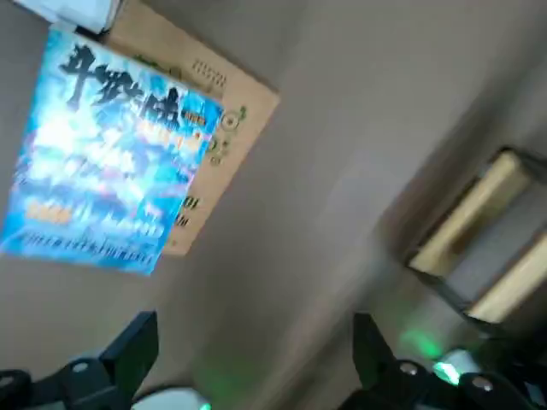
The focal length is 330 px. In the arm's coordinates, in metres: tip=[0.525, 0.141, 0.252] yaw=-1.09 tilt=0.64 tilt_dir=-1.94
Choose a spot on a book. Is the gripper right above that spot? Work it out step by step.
Book: pixel (116, 137)
Going straight down, the gripper lands at: (171, 151)
Offset right in the image ~ -0.043 m
Offset up in the image ~ 0.020 m
Image right, in the arm's axes = (cos(yaw), sin(yaw)) = (cos(-1.09), sin(-1.09)) = (0.462, -0.887)
Image up, in the arm's axes = (-sin(yaw), cos(yaw)) = (0.887, 0.462)
Move = offset right * image right + offset up * image up = -0.043 * (0.462, -0.887) + 0.020 * (0.887, 0.462) = (-0.002, 0.047) m
Goal = tip + move = (0.525, 0.141) + (-0.002, 0.047) = (0.523, 0.188) m
Distance to move = sqrt((-0.002)**2 + 0.047**2) = 0.047 m
Lined up (within 0.02 m)? 0.047 >= 0.02, so no
